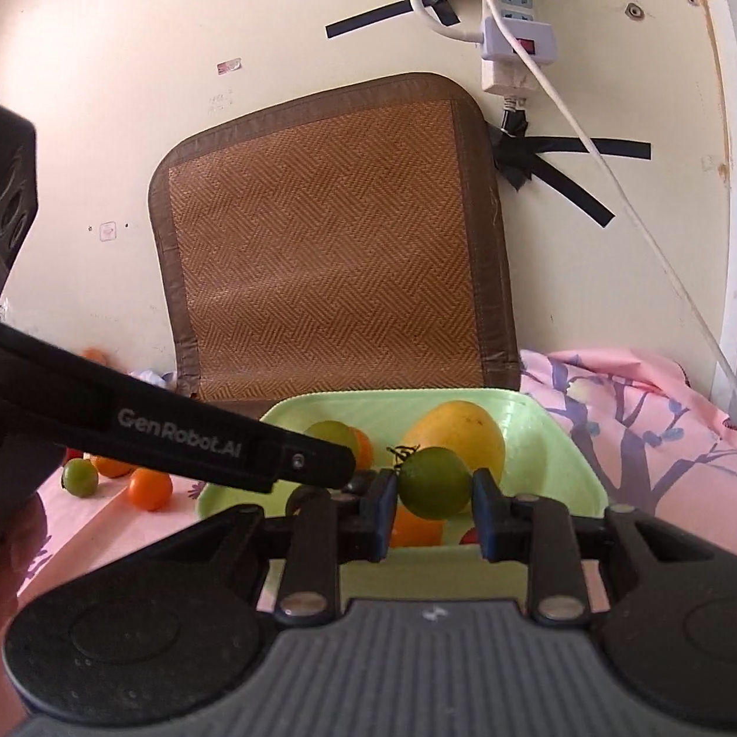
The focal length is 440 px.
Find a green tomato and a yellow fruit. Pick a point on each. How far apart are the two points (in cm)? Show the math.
Green tomato: at (434, 484), depth ≈ 13.4 cm
Yellow fruit: at (459, 426), depth ≈ 21.9 cm
Difference across the image ≈ 1.6 cm
Depth difference = 21.9 - 13.4 = 8.5 cm
Total distance = √(difference across the image² + depth difference²) = √(1.6² + 8.5²) = 8.6 cm
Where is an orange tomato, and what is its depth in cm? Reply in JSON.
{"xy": [150, 487], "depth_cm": 23.1}
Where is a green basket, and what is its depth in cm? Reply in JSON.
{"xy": [544, 463], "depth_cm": 23.8}
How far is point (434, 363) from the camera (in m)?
0.436
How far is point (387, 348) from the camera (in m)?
0.439
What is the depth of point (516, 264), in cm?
42.6
